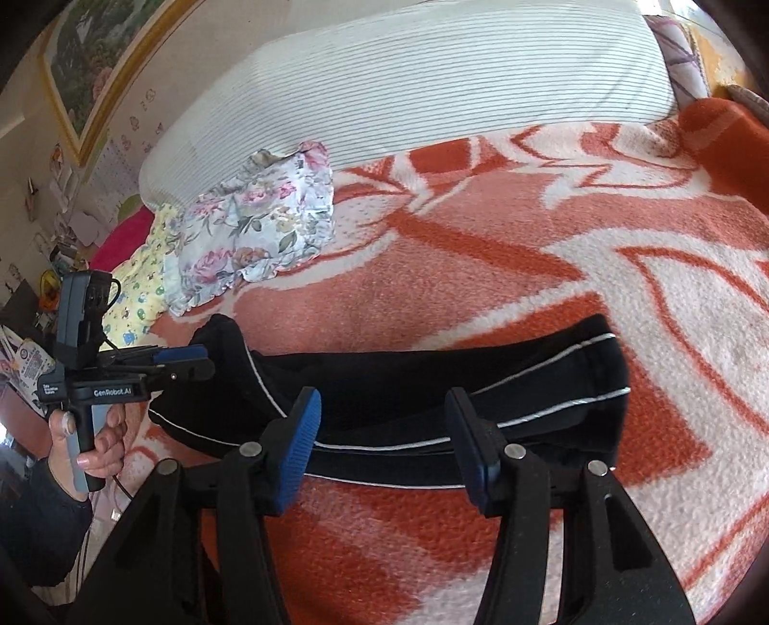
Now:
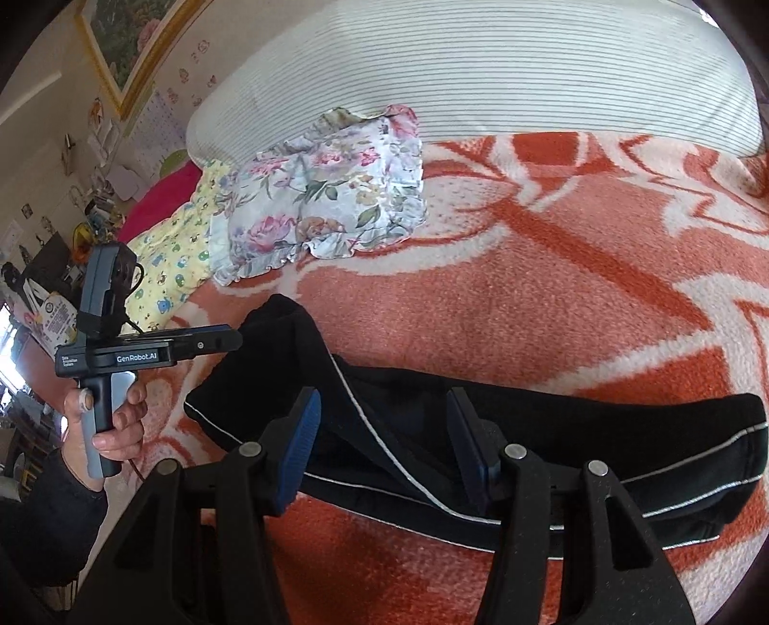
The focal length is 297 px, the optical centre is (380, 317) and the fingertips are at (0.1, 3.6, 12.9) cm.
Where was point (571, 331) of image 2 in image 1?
[433, 304]
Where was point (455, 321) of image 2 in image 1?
[345, 314]
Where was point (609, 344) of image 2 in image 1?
[467, 308]
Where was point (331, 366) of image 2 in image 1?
[247, 361]
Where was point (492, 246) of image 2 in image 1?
[381, 250]
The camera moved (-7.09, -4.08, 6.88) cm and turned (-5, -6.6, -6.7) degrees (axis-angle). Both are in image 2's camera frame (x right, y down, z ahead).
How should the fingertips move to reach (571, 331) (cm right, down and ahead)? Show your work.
In image 1: (433, 304)
Lens distortion: too large to triangulate
Depth by eye ≈ 20.8 cm
Right of the camera ≈ 15.7 cm
Down from the camera ≈ 1.2 cm
Offset = (right, down, depth) - fingertips = (15.7, 1.2, 20.8) - (0.1, 3.6, 12.9) = (15.6, -2.4, 7.9) cm
If I closed now, would that point be between the fingertips? no
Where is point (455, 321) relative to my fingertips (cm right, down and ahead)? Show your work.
In image 1: (345, 314)
Lens distortion: small
Without the rotation = (345, 314) rotated by (5, 6.6, 6.7) degrees = (381, 286)
Parallax in x = 381 - 455 = -74 px
Pixels from centre = 381 - 380 = 1 px
Depth = (focal length × move right - pixels from centre × move ahead) / parallax = (297 × (-7.09) - 1 × 6.88) / (-74) = (-2105.73 - 6.88) / (-74) = -2112.61 / (-74) = 28.5 cm
Right of the camera = (x - centre x) × depth / focal length = (455 - 380) × 28.5 / 297 = 7.2 cm
Down from the camera = (y - centre y) × depth / focal length = (321 - 317) × 28.5 / 297 = 0.4 cm
Offset = (right, down, depth) - fingertips = (7.2, 0.4, 28.5) - (0.1, 3.6, 12.9) = (7.1, -3.2, 15.6) cm
If I closed now, would that point be between the fingertips? no
